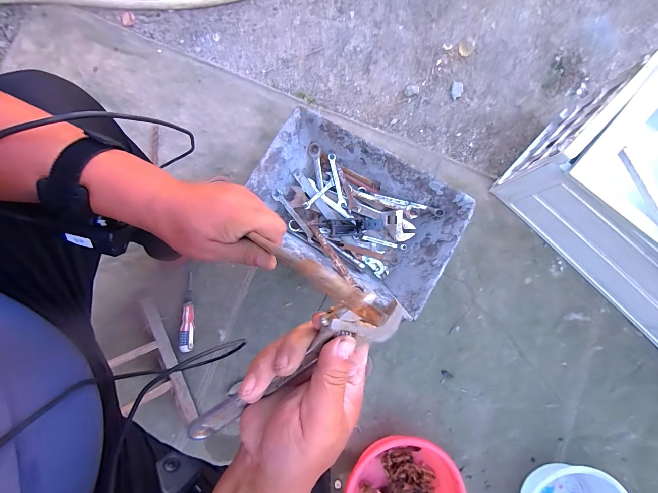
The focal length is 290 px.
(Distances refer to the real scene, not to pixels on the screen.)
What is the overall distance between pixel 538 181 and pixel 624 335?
18.96 inches

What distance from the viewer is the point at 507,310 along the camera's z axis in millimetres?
737

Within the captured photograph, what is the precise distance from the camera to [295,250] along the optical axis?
2.176 ft

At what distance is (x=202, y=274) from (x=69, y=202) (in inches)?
20.43

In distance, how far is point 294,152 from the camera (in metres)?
0.732

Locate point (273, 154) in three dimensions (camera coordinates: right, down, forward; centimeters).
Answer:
(-13.2, -22.0, 69.6)

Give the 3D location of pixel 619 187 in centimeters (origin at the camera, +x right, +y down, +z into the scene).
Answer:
(54.8, -11.2, 54.9)

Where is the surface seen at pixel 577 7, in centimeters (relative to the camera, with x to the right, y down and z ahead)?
(69.1, -66.4, 81.0)

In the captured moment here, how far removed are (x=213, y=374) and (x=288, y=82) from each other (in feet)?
2.668

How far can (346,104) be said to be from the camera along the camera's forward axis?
81.9 centimetres

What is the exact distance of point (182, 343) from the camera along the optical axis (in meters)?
0.700

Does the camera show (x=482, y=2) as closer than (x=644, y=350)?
No

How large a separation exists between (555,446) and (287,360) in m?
0.859

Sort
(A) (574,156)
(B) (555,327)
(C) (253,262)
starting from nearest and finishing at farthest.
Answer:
(C) (253,262) → (A) (574,156) → (B) (555,327)

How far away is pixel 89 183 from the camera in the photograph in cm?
24.8

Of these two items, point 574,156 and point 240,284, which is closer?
point 574,156

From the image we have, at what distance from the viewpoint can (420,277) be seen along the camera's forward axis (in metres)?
0.669

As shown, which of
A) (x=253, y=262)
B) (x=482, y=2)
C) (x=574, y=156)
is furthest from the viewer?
(x=482, y=2)

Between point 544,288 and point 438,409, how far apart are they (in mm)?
407

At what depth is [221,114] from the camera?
80.5 cm

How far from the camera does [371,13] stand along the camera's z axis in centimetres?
83.1

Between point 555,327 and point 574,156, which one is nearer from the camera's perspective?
point 574,156

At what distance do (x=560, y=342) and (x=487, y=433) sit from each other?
0.955 ft
